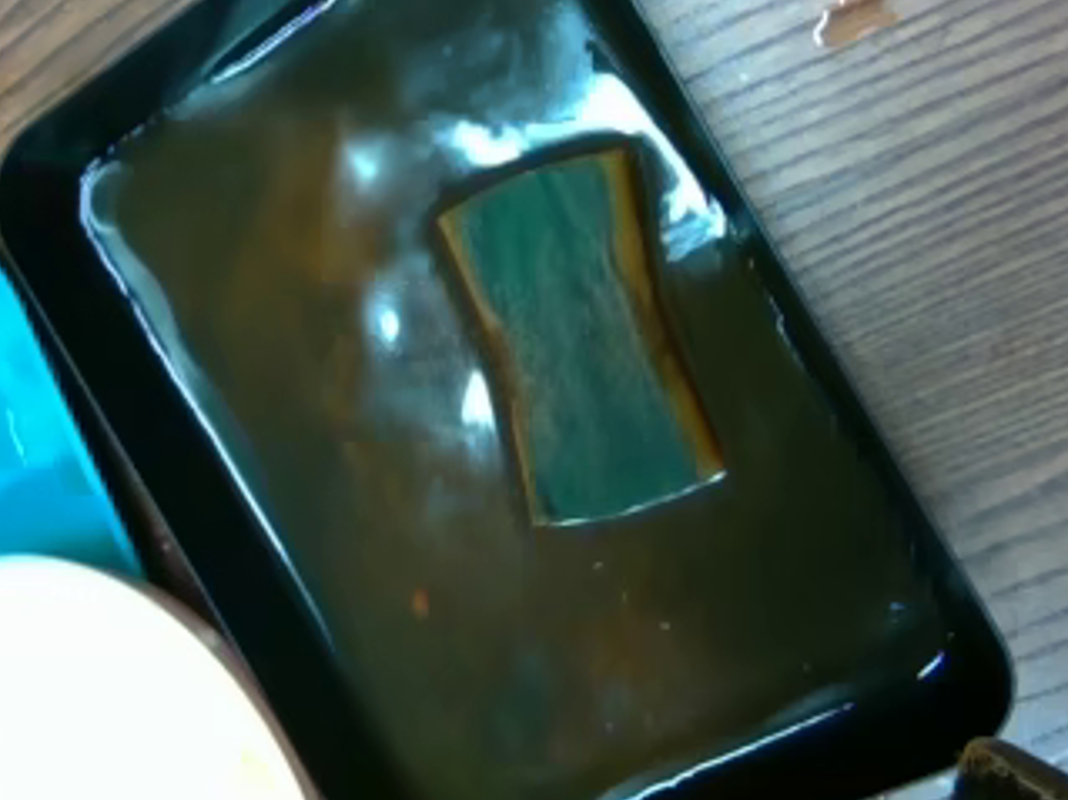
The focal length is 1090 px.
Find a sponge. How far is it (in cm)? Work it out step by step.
Position in the image: (580, 329)
Opposite edges: (529, 168), (632, 511)
Size in pixels = √((632 − 529)² + (511 − 168)²) = 358 px
Real size ≈ 10.4 cm
Distance from the camera = focal length × real size ÷ size in pixels = 1090 × 10.4 ÷ 358 = 31.7 cm
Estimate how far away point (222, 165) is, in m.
0.336
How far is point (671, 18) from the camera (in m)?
0.299
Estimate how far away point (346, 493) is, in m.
0.342
